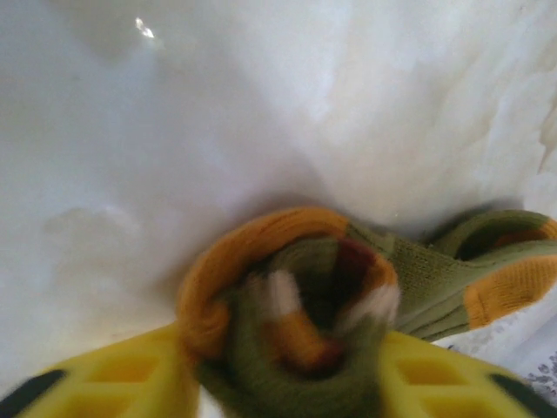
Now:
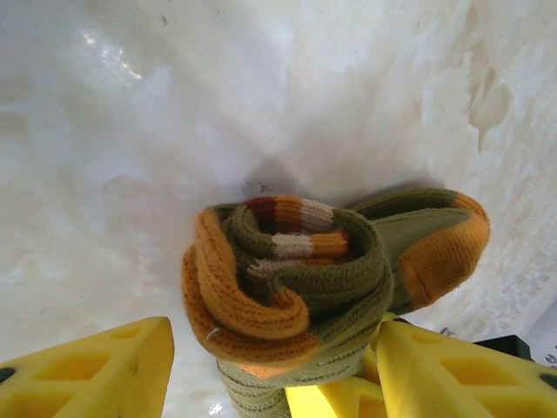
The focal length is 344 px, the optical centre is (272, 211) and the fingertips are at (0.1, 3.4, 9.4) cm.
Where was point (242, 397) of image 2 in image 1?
out of view
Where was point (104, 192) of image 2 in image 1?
[49, 231]
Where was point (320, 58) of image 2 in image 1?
[382, 49]
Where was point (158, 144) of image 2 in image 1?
[134, 165]
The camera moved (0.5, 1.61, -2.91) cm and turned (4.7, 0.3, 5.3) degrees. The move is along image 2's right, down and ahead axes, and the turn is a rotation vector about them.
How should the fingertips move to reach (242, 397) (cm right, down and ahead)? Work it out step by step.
Same point in image 1: out of view, so can't triangulate
Estimated depth ≈ 12.7 cm
Right of the camera = (x − centre x) × depth / focal length = (242 − 272) × 12.7 / 344 = -1.1 cm
Down from the camera = (y − centre y) × depth / focal length = (397 − 211) × 12.7 / 344 = 6.9 cm
From the fingertips = (right, down, depth) − fingertips = (-1.1, 6.9, 12.7) − (0.1, 3.4, 9.4) = (-1.2, 3.5, 3.3) cm
Between the fingers? no
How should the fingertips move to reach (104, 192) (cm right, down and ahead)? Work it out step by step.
Same point in image 1: (49, 231)
Lens distortion: small
With the camera's turn undone = (49, 231) rotated by (-4.7, -0.3, -5.3) degrees = (48, 281)
Parallax in y = 281 − 192 = 89 px
Pixels from centre = 281 − 211 = 70 px
Depth = (focal length × move down − pixels from centre × move ahead) / parallax = (344 × 1.61 − 70 × (-2.91)) / 89 = (553.84 − (-203.7)) / 89 = 757.54 / 89 = 8.5 cm
Right of the camera = (x − centre x) × depth / focal length = (104 − 272) × 8.5 / 344 = -4.2 cm
Down from the camera = (y − centre y) × depth / focal length = (192 − 211) × 8.5 / 344 = -0.5 cm
From the fingertips = (right, down, depth) − fingertips = (-4.2, -0.5, 8.5) − (0.1, 3.4, 9.4) = (-4.3, -3.9, -0.9) cm
Between the fingers? no
